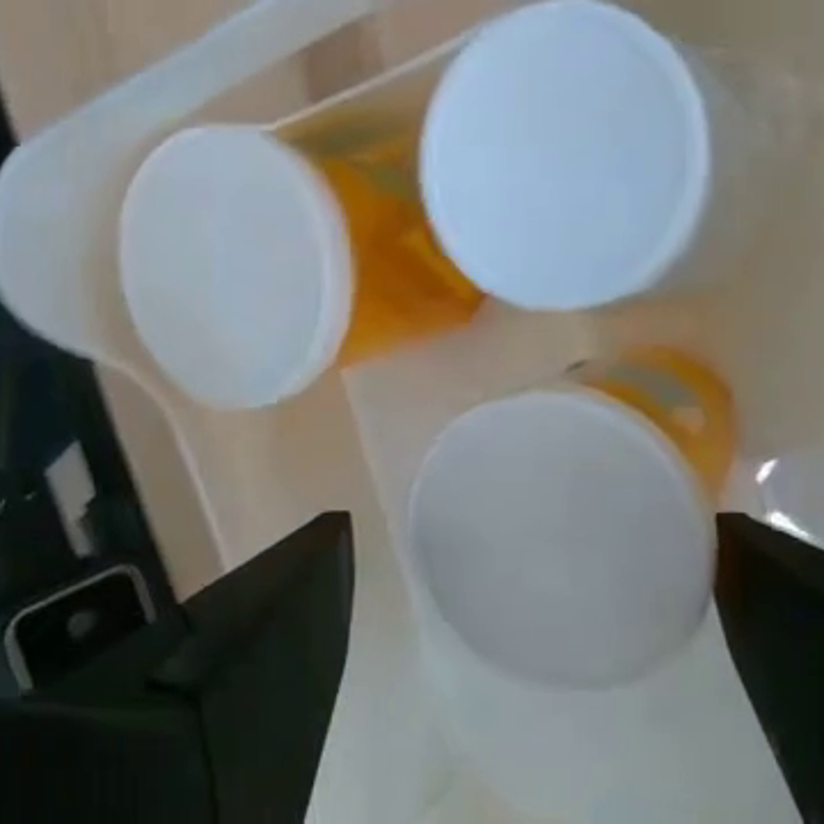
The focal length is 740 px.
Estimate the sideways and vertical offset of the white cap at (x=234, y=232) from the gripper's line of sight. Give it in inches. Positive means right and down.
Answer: -1.9, -1.6
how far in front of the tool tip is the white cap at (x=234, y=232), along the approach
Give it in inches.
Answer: 0.9
